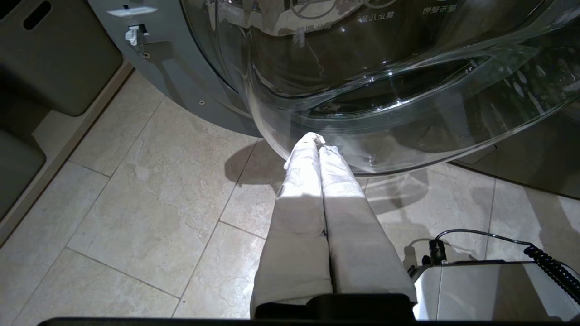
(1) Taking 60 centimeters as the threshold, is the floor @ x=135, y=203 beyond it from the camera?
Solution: Yes.
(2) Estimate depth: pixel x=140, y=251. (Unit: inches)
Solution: 29.4 inches from the camera.
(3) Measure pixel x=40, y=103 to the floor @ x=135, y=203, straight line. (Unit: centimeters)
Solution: 41.0 centimeters or so.
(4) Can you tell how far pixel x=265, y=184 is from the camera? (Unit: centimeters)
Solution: It's roughly 81.8 centimeters from the lens.
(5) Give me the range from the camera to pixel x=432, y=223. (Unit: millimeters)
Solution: I'd say 778 millimeters.
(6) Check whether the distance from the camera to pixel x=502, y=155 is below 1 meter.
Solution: Yes.
